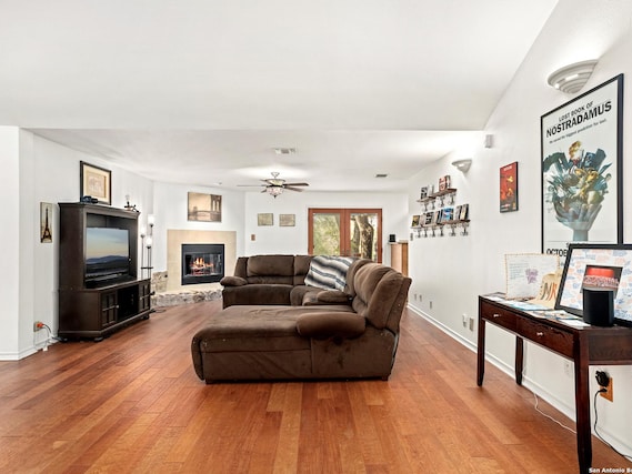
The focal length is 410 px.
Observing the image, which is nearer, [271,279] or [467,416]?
[467,416]

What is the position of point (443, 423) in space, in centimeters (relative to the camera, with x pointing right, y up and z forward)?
(79, -115, 253)

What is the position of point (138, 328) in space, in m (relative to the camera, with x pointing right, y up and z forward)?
(-2.31, -1.18, 5.46)

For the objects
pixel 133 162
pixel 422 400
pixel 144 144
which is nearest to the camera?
pixel 422 400

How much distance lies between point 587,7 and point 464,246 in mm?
2537

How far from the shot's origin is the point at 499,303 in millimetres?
2771

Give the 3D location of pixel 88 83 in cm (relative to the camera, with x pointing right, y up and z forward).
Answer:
(-197, 133, 365)

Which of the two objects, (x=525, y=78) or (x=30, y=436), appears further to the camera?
(x=525, y=78)

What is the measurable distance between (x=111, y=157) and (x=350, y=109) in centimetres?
336

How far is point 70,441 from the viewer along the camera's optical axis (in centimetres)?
237

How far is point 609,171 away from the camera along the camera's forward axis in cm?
229

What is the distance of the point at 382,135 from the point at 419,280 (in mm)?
2856

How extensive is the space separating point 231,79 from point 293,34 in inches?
28.6

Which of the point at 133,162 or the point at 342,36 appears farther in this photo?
the point at 133,162

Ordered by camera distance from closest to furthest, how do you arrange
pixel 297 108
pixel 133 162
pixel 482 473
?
pixel 482 473 → pixel 297 108 → pixel 133 162

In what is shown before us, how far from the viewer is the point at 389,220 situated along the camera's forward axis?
367 inches

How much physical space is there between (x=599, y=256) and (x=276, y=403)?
221cm

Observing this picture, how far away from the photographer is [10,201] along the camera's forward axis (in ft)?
13.4

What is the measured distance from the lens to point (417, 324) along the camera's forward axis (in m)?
5.57

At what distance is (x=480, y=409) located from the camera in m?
2.75

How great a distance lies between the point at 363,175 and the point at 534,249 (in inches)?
164

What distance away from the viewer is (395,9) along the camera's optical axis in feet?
9.64

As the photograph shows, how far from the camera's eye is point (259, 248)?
9270mm
